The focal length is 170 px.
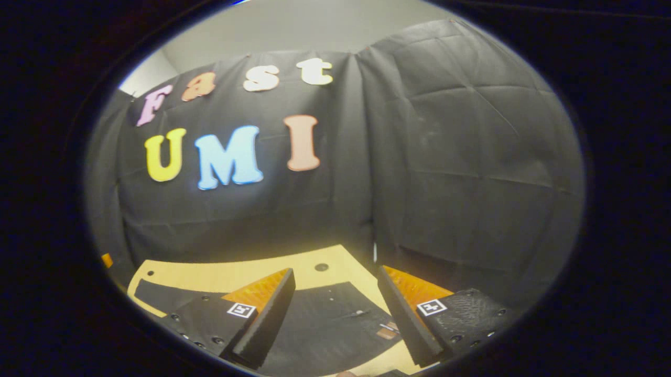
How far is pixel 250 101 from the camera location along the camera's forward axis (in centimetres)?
66.7

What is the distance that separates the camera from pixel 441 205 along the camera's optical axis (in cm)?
59.0

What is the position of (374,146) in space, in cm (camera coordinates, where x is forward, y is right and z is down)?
(84.5, 20.2, -27.6)

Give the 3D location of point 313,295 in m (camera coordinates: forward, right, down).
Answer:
(0.405, -0.067, 0.341)

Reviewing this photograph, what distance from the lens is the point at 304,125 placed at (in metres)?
0.791

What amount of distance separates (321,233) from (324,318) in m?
0.579

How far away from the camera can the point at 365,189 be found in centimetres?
89.9

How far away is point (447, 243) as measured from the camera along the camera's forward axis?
553 millimetres

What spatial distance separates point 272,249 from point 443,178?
0.887 metres

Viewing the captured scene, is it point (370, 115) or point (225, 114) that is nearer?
point (225, 114)

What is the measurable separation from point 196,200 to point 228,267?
0.387 m

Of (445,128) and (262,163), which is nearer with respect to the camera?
(445,128)

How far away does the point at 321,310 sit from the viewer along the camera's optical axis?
13.22 inches

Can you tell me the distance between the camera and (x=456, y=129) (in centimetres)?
48.7

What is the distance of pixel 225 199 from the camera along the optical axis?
2.166ft

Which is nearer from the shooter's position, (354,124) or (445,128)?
(445,128)

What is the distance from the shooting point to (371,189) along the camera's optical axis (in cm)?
90.8

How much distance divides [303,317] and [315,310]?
4.3cm

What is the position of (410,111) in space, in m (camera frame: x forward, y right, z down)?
(0.642, 0.345, -0.426)

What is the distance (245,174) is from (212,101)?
497mm

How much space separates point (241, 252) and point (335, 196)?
60.5cm
